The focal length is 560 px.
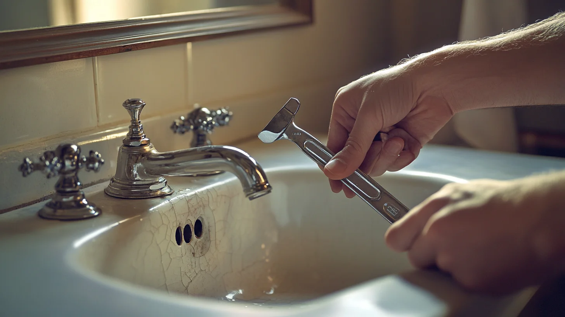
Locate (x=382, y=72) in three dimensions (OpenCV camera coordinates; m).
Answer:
(0.12, -0.10, 0.67)

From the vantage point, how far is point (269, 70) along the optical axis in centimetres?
94

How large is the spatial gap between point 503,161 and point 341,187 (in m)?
0.29

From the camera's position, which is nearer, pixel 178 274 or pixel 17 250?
pixel 17 250

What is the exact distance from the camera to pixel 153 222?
58cm

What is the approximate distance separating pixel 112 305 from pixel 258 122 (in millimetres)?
567

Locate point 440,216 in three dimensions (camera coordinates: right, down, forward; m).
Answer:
(0.12, 0.04, 0.42)

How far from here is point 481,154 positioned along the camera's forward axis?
84cm

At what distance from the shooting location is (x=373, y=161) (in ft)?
2.20

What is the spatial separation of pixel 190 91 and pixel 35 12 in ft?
0.84

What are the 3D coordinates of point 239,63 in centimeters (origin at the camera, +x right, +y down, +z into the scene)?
(-7, -15, 87)

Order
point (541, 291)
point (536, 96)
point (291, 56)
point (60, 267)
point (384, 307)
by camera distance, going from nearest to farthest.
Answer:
point (384, 307)
point (60, 267)
point (541, 291)
point (536, 96)
point (291, 56)

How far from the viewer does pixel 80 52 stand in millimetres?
609

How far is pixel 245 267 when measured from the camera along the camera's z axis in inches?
27.8

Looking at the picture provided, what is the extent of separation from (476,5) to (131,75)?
66 centimetres

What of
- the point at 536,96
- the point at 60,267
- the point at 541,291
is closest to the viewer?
the point at 60,267

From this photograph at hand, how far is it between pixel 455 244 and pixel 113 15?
47cm

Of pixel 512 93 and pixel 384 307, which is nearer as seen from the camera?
pixel 384 307

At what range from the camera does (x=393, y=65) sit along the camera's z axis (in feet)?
4.14

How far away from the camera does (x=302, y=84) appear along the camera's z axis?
1024 millimetres

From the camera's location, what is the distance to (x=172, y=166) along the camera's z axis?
58 cm

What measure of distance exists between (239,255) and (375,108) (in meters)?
0.25
